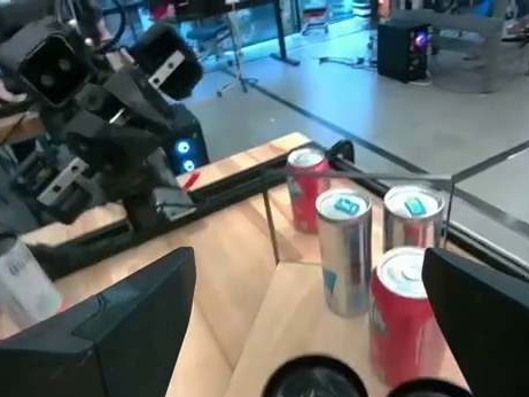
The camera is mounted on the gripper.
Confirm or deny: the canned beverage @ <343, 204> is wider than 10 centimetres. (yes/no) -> no
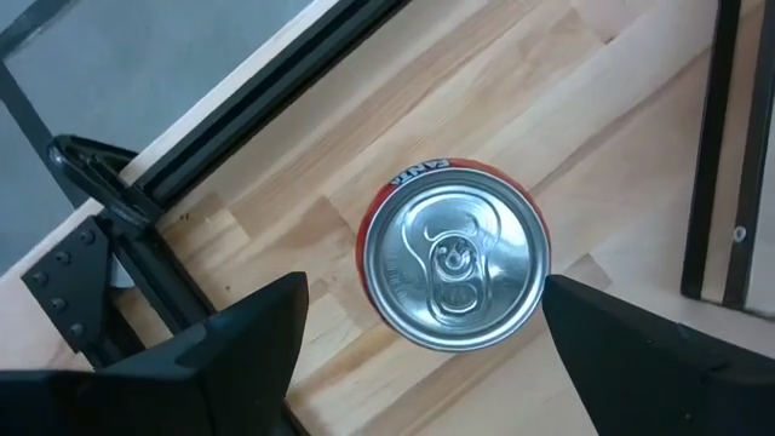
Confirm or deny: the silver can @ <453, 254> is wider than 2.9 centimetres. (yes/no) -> yes
